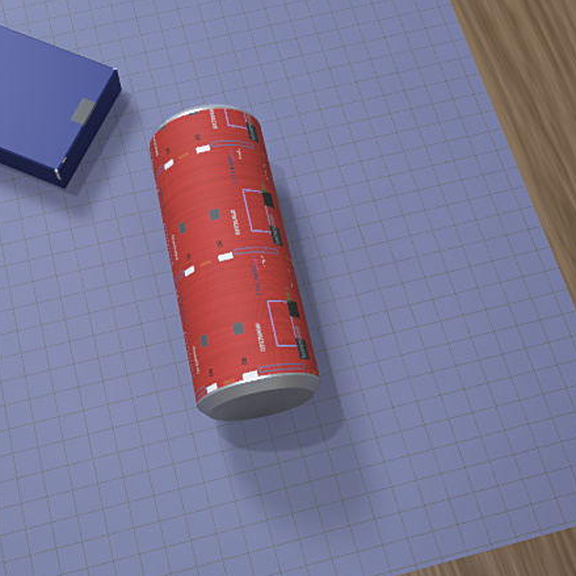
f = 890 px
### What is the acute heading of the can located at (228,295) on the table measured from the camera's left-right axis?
approx. 78 degrees

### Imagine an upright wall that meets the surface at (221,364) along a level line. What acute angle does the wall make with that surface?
approx. 59 degrees

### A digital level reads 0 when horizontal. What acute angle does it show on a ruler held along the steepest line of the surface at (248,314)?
approx. 2 degrees

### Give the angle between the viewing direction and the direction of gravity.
approx. 22 degrees

